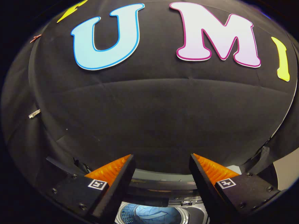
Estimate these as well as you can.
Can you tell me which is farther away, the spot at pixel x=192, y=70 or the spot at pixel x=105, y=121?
The spot at pixel x=105, y=121.
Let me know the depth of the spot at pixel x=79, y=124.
19.7 inches.
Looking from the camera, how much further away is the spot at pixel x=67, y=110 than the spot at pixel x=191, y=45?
7.8 inches.
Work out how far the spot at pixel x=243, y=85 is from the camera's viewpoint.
11.3 inches.
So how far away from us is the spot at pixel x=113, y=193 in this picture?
2.5 inches.
